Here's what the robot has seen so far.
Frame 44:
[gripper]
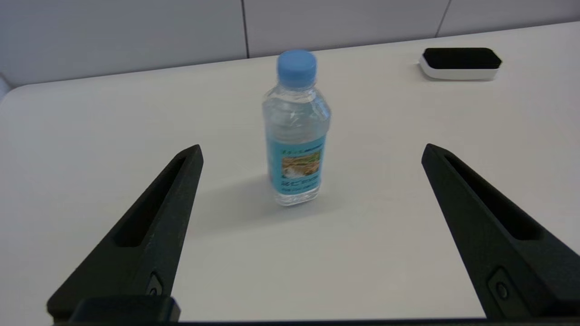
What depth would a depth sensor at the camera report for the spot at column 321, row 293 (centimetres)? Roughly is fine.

About 29 centimeters

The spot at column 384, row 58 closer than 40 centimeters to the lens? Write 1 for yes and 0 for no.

0

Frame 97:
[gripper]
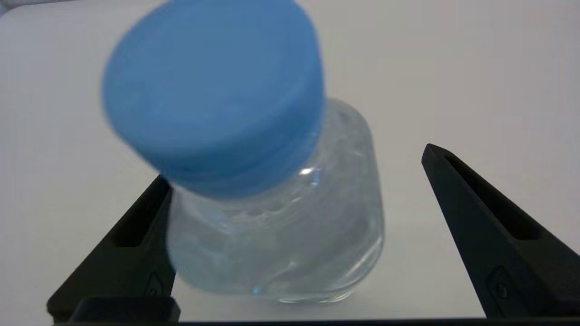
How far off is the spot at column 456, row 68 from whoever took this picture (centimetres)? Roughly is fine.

About 25 centimeters

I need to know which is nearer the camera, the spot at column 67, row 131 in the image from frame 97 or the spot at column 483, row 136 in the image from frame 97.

The spot at column 483, row 136 in the image from frame 97

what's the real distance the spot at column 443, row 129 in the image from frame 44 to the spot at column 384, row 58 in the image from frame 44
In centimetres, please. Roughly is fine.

About 20 centimeters

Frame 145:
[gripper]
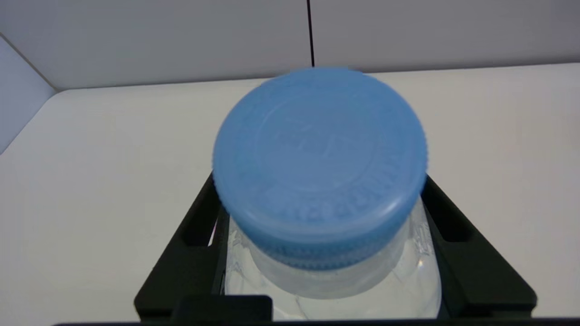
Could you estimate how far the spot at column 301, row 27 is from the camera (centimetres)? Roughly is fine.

About 35 centimeters

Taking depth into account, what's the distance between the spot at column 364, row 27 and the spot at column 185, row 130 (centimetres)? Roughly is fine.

About 25 centimeters

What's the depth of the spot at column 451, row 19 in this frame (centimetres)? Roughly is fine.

About 33 centimeters

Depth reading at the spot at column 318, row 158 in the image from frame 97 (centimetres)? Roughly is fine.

About 22 centimeters

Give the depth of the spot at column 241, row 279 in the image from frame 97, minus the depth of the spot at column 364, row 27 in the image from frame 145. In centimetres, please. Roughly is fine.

-16 centimeters

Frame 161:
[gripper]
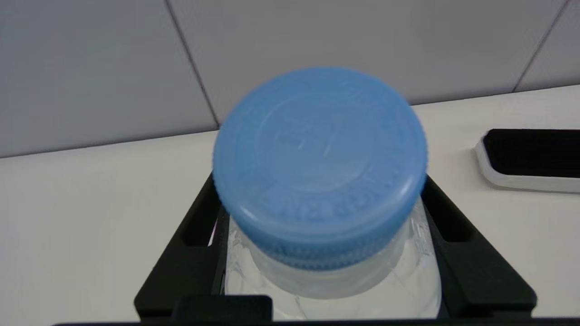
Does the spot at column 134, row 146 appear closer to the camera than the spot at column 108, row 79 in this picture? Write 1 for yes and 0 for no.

0

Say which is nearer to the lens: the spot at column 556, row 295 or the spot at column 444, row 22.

The spot at column 556, row 295

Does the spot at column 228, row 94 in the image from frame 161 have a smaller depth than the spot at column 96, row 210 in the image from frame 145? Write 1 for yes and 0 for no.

0

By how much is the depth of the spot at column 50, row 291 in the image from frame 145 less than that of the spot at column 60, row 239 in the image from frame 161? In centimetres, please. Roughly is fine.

6 centimeters

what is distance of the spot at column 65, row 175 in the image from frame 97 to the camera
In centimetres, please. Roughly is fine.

About 25 centimeters

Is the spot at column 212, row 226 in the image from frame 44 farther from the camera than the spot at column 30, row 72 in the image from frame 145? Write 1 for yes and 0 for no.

0

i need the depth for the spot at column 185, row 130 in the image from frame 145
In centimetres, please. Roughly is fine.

About 37 centimeters

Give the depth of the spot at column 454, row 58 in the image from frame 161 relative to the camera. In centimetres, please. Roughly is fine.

About 35 centimeters

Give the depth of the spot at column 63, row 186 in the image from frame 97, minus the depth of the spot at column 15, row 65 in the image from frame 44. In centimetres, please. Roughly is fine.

-22 centimeters

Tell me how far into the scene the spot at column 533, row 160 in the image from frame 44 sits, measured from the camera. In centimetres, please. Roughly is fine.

About 40 centimeters

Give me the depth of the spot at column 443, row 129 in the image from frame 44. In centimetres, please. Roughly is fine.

About 44 centimeters

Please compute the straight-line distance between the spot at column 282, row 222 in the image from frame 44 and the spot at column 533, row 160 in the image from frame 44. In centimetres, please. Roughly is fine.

About 36 centimeters

